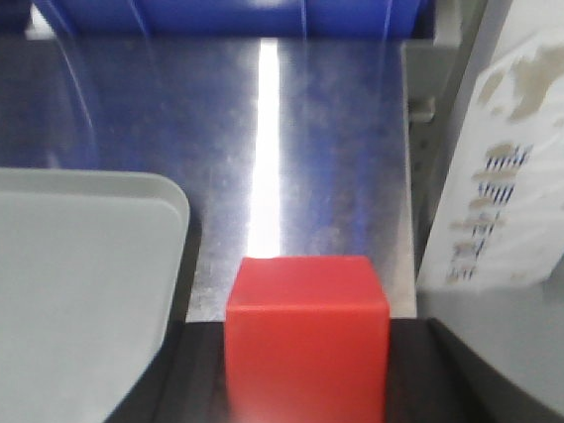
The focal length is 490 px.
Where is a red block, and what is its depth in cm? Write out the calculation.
Location: (307, 322)
Endpoints: (225, 353), (387, 353)
Apparent span = 387 − 225 = 162 px
Real span ≈ 3.3 cm
Distance = focal length × real span / apparent span = 490 × 3.3 / 162 = 10.0 cm
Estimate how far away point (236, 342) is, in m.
0.099
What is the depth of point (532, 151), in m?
0.742
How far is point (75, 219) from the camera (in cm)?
29.6
